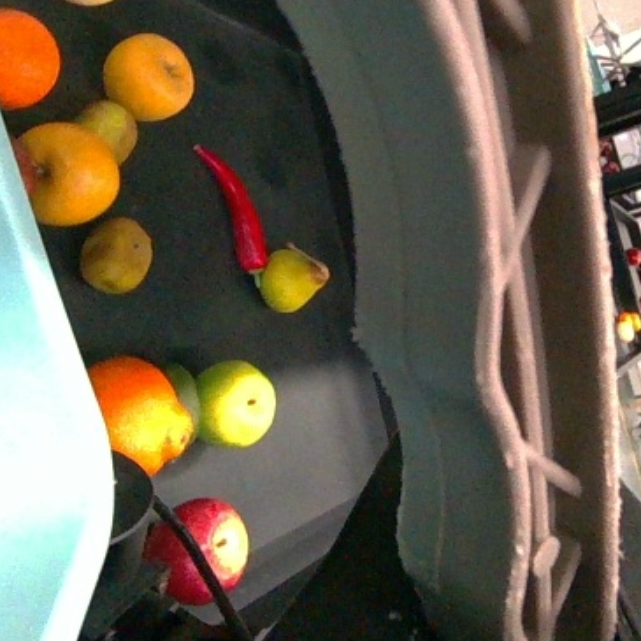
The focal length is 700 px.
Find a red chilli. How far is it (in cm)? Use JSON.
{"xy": [234, 208], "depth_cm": 76.8}
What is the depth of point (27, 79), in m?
0.521
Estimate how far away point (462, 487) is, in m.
0.063
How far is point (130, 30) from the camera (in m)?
0.709
